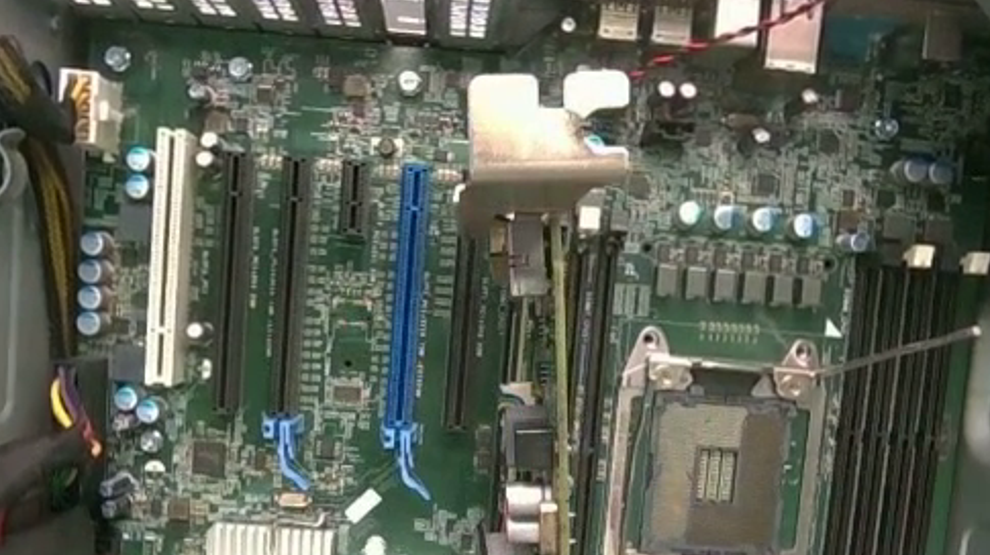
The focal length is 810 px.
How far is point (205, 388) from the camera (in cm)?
28.4
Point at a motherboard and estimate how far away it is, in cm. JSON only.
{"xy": [331, 470], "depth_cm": 28.8}
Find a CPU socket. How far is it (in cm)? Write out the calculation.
Location: (719, 451)
Opposite edges: (608, 464), (818, 483)
Size in pixels = sqrt((818 - 608)**2 + (483 - 464)**2) = 211 px
True size ~ 7.8 cm
Distance from the camera = focal length * true size / size in pixels = 810 * 7.8 / 211 = 29.9 cm
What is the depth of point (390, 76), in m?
0.279
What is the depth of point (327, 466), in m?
0.288
